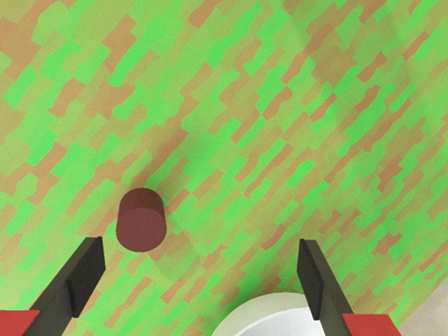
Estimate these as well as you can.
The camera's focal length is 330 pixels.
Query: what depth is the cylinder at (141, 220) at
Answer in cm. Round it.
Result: Close to 22 cm.
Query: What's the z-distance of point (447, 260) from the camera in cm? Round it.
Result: Approximately 37 cm.
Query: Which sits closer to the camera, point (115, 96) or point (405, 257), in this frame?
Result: Point (115, 96) is in front.
